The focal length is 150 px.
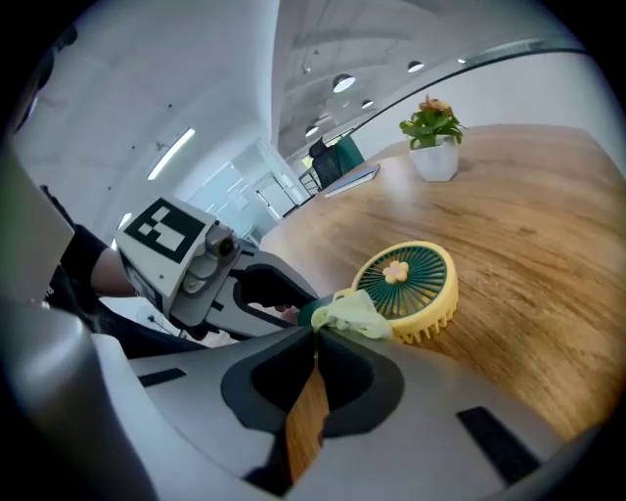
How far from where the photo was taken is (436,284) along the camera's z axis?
92 millimetres

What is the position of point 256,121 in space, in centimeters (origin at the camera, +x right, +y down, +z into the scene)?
(-147.2, -327.8, 279.2)

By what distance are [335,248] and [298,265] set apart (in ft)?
0.27

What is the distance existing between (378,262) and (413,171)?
329mm

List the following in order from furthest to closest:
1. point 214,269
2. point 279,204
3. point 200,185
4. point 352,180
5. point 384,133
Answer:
point 279,204, point 200,185, point 384,133, point 352,180, point 214,269

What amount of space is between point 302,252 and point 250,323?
0.22 meters

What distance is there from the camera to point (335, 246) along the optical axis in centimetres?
26.3

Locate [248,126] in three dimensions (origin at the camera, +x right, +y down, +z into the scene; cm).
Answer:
(-165.5, -313.8, 278.7)

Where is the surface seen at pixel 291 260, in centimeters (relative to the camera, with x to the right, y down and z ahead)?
(-5.4, 1.5, 32.7)

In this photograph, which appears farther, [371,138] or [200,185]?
[200,185]

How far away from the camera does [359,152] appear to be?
1.13 metres

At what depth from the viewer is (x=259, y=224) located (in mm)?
3747

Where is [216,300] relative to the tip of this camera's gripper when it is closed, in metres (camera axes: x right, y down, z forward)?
(-0.079, -0.013, 0.004)

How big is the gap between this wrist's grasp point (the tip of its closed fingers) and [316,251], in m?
0.19

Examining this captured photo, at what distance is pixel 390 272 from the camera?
118 mm

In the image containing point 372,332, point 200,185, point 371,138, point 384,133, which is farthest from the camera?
point 200,185

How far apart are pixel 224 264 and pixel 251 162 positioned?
4.55 meters

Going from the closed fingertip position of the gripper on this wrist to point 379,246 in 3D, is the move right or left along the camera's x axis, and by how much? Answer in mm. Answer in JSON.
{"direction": "right", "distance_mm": 94}

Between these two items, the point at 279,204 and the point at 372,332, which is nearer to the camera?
the point at 372,332

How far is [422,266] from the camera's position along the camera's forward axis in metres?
0.10

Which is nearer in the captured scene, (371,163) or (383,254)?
(383,254)

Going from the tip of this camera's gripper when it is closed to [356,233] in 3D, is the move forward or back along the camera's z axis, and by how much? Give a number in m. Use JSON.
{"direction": "forward", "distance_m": 0.147}

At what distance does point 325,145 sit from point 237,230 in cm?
313.2

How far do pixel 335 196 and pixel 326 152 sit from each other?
1.35m

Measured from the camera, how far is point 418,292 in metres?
0.10

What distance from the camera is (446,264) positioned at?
9.5 cm

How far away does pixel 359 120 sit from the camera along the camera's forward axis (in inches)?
167.10
